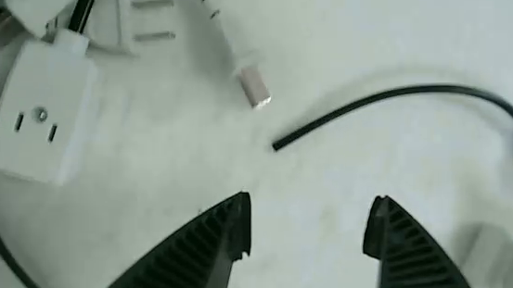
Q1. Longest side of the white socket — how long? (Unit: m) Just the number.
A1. 0.059

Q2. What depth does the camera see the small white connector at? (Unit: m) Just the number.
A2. 0.178

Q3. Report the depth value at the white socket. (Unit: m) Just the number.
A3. 0.159

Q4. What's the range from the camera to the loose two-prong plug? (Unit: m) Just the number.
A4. 0.175

